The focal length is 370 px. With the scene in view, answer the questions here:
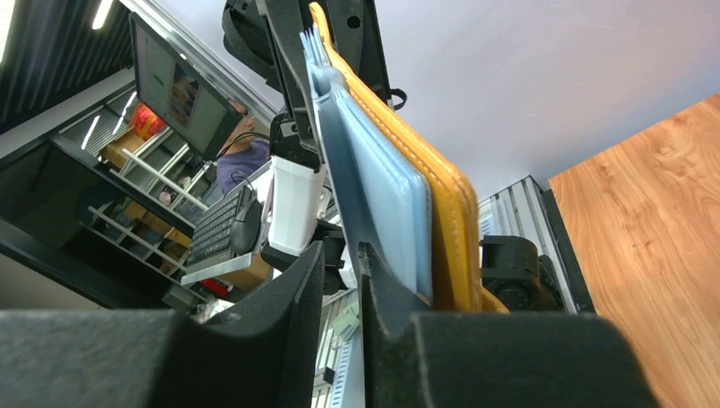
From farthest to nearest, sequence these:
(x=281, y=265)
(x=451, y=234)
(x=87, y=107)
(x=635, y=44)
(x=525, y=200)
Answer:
1. (x=87, y=107)
2. (x=525, y=200)
3. (x=635, y=44)
4. (x=281, y=265)
5. (x=451, y=234)

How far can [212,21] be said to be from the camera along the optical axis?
630 millimetres

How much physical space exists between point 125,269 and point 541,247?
15.477ft

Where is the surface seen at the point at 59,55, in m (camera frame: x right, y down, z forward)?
(-2.800, -1.378, 3.411)

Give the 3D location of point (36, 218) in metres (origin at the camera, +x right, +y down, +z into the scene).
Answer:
(-3.433, 0.181, 3.870)

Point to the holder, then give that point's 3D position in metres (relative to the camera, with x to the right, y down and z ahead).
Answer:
[447,212], at (0.020, 0.002, 0.078)

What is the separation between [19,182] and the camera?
366.1 centimetres

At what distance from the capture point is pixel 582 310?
49.2 cm

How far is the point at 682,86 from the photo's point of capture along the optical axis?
571 mm

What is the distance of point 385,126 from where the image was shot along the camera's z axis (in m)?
0.096

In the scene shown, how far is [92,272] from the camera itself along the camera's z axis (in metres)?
3.761

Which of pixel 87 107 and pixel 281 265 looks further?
pixel 87 107

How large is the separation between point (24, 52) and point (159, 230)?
2.156 meters

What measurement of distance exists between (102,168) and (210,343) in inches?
192.57

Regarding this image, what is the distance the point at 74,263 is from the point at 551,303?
4500 mm

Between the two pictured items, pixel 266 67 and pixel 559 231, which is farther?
pixel 559 231

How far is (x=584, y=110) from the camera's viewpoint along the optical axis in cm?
62.6

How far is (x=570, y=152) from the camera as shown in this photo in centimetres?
68.1
